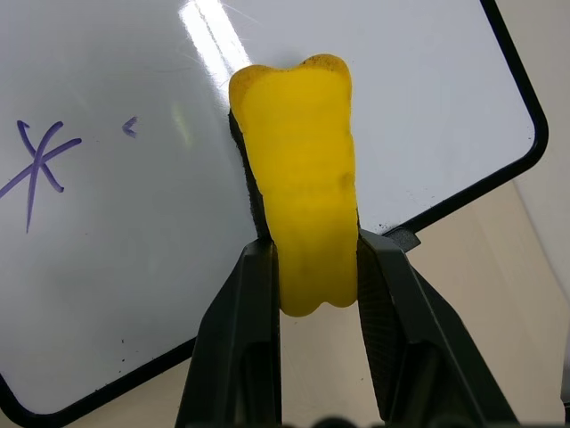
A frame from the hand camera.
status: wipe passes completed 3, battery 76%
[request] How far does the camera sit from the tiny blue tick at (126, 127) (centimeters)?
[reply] 11.1
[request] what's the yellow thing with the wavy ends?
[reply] a whiteboard eraser
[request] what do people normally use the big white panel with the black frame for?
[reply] it's for writing or drawing on with dry-erase markers.
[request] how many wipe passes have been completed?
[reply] 3 wipe passes have been completed.
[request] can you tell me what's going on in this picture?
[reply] a gripper is holding a yellow eraser over a black-framed whiteboard with a couple of purple marks on it.
